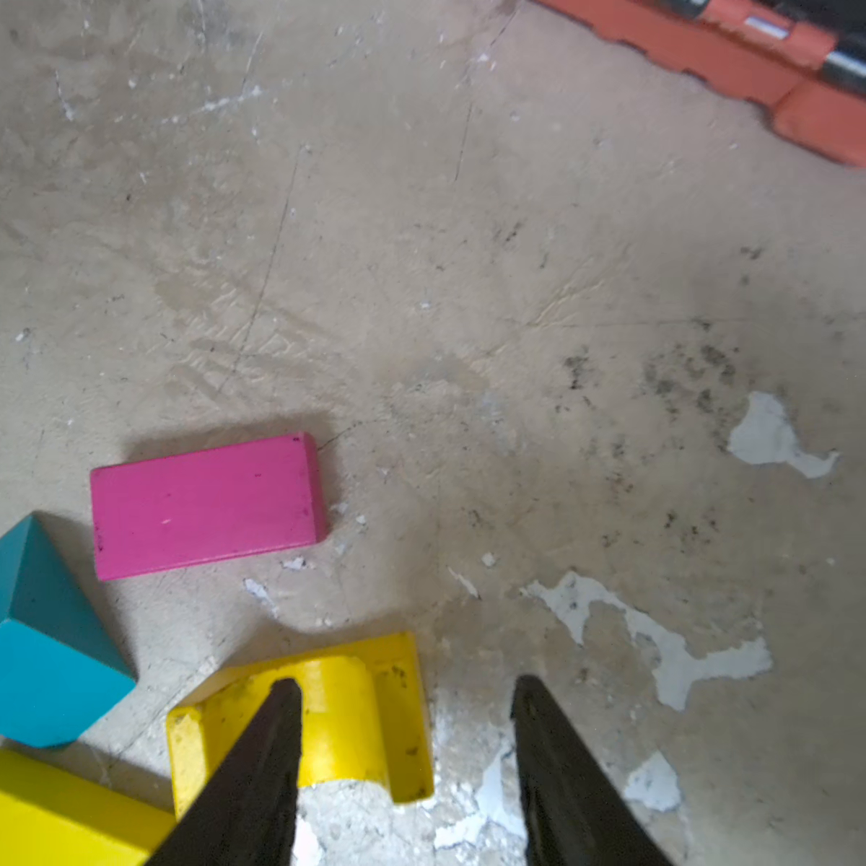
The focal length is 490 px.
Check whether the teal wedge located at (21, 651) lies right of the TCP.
No.
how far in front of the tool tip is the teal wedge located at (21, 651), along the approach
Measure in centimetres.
2.5 cm.
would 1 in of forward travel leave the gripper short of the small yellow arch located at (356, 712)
No.
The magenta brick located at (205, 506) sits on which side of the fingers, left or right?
Left.
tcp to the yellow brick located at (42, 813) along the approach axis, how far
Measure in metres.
0.009 m.
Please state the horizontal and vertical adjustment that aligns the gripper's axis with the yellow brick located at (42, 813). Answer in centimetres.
9.1 cm to the left; 5.0 cm down.
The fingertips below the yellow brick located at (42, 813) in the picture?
No.
